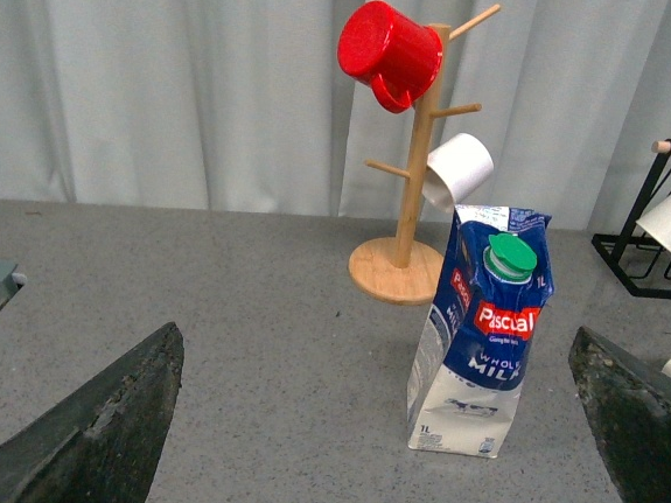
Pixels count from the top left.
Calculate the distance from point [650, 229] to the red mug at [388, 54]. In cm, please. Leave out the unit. 39.0
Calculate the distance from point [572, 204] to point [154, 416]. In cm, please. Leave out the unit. 73.9
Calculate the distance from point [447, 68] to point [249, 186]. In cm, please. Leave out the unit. 31.5
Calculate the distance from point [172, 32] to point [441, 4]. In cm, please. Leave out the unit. 33.0
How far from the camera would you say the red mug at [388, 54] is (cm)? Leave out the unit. 38.9
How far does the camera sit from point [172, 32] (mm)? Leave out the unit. 568
